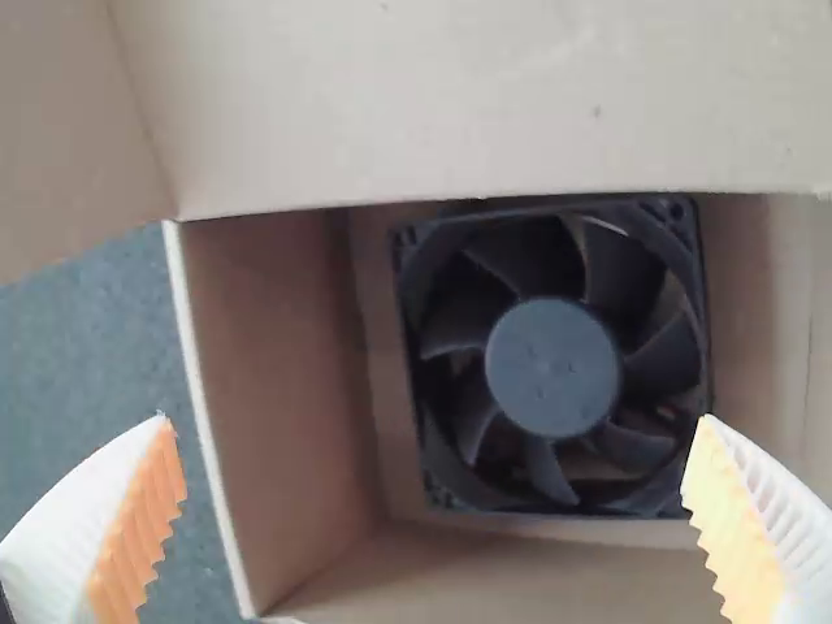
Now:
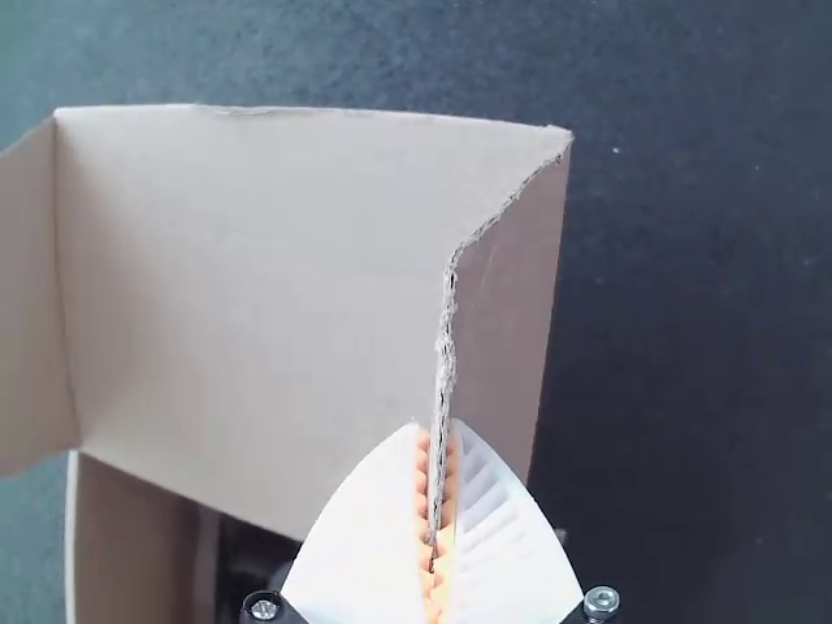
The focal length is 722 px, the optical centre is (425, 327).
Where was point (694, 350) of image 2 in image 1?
out of view
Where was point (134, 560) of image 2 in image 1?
[287, 382]
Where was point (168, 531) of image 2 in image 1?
[325, 335]
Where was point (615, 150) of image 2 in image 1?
out of view
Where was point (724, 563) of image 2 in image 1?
out of view
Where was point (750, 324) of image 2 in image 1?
out of view
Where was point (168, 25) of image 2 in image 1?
out of view
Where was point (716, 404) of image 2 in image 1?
out of view
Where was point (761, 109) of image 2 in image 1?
out of view
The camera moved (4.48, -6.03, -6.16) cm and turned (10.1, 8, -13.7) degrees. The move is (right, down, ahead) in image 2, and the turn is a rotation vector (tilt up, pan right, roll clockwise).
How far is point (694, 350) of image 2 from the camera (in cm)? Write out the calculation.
In image 1: out of view, so can't triangulate
Estimated depth ≈ 26.0 cm
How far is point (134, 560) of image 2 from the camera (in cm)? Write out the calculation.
In image 1: (287, 382)
Lens distortion: too large to triangulate
Estimated depth ≈ 27.1 cm
